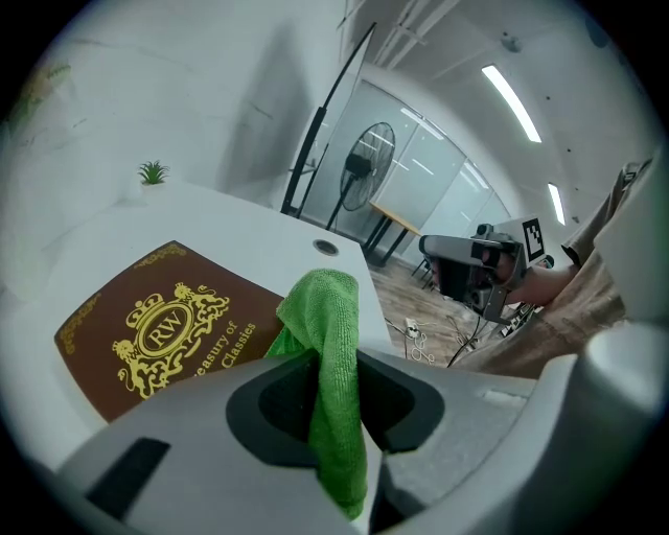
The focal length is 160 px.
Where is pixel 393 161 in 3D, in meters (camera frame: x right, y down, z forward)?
(1.003, -1.790, 2.241)

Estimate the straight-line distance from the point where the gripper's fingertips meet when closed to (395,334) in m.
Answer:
1.62

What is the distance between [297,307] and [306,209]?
2787 mm

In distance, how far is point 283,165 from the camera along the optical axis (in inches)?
54.59

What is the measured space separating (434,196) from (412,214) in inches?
22.08

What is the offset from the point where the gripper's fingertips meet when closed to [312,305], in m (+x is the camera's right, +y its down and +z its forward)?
(-0.022, -0.028, -0.005)

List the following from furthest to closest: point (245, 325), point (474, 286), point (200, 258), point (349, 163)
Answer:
point (349, 163) > point (474, 286) > point (200, 258) > point (245, 325)

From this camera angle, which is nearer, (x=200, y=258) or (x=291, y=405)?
(x=291, y=405)

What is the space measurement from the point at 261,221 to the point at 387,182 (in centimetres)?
272.5

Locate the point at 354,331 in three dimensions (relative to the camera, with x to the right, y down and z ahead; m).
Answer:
(0.014, 0.040, 0.096)

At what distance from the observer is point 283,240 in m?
0.32

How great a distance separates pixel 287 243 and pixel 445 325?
2.60 m

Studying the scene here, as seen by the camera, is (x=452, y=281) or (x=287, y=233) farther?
(x=287, y=233)

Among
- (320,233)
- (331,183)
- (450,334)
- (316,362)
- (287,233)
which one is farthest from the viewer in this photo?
(331,183)

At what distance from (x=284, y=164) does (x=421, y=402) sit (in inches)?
72.56

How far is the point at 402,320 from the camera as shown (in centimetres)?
167.3

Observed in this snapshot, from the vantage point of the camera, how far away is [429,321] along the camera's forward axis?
1895 millimetres

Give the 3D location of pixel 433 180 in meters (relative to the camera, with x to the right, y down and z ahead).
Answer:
(1.825, -1.618, 2.380)

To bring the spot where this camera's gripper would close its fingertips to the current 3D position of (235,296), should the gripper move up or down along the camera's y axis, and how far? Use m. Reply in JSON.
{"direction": "up", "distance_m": 0.029}

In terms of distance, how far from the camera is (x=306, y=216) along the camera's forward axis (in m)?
2.72

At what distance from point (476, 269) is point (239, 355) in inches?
11.54

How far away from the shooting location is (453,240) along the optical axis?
16.3 centimetres

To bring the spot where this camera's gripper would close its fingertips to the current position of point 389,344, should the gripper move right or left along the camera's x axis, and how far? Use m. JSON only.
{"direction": "right", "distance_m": 0.079}

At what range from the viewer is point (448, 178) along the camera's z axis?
233.5 cm

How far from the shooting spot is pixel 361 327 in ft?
0.75

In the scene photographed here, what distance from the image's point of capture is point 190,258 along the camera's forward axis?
0.422ft
